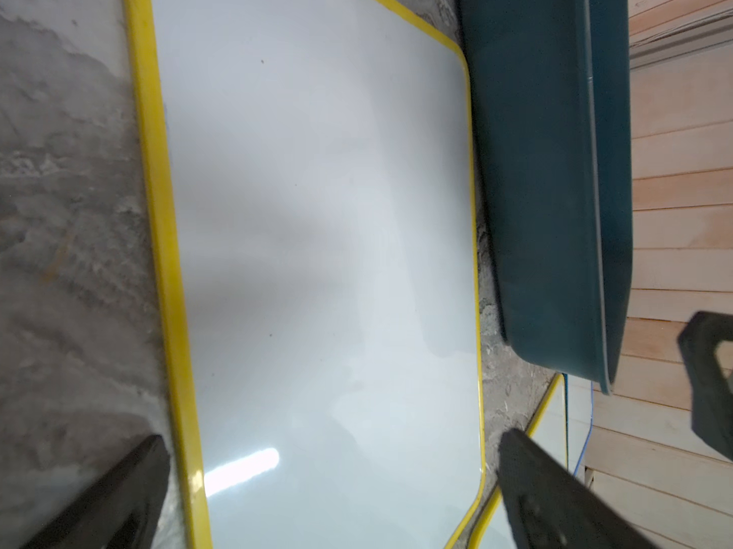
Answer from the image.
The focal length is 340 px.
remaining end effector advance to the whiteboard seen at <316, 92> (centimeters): 8.6
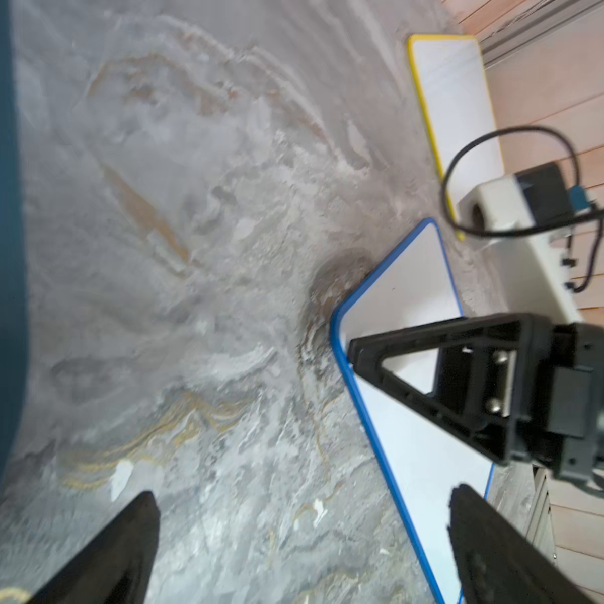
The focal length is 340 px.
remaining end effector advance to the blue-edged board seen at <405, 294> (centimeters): 20.7
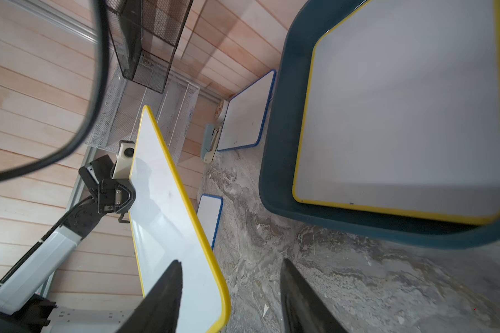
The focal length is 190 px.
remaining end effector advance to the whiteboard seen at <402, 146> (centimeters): 13.4
